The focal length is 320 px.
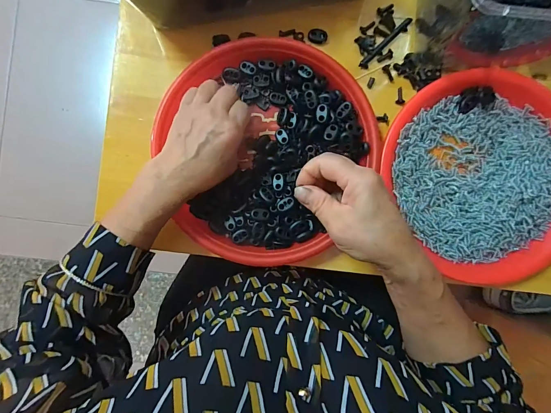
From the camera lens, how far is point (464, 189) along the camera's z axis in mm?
361

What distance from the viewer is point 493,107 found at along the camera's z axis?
36.3cm

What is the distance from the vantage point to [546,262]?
1.204 ft

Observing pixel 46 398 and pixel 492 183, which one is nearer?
pixel 46 398

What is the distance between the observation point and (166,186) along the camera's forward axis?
29.2 centimetres

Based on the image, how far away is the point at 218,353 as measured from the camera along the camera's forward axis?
0.753ft

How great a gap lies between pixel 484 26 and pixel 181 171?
350mm

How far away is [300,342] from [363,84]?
0.286m

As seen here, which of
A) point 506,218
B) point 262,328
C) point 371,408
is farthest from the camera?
point 506,218

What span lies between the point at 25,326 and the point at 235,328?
0.583 ft

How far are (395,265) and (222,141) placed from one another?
18.5cm

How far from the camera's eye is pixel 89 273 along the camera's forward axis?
0.280 metres

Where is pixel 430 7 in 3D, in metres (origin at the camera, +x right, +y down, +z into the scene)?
(0.176, -0.226, 0.366)

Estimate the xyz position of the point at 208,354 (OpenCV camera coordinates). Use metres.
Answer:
(-0.048, 0.105, 0.229)

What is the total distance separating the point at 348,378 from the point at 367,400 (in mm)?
19

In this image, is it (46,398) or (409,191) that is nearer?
(46,398)

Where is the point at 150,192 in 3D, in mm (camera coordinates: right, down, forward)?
(-114, -12, 292)

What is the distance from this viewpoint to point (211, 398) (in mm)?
203

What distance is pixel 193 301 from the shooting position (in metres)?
0.399

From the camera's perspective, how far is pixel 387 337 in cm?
37.7

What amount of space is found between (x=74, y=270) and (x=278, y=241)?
0.194 m

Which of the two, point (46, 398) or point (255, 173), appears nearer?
point (46, 398)

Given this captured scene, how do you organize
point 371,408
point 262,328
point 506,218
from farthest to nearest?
point 506,218, point 262,328, point 371,408
